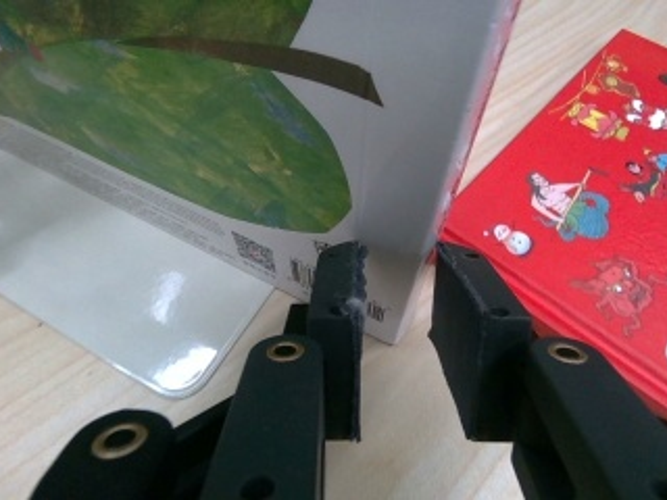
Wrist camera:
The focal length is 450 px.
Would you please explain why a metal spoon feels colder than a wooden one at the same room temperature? Metal conducts heat away from your hand faster than wood does.
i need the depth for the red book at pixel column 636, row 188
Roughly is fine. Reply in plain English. The depth is 6 inches.
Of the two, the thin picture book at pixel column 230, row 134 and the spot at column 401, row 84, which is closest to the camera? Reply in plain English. The closer one is the spot at column 401, row 84.
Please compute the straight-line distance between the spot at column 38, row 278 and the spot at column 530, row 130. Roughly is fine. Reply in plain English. Around 7 inches.
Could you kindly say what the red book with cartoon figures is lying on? A light wood-look surface.
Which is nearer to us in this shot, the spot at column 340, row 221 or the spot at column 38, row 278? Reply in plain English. Closer: the spot at column 340, row 221
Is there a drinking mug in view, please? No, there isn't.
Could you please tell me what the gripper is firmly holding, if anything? Nothing; its jaws are open.
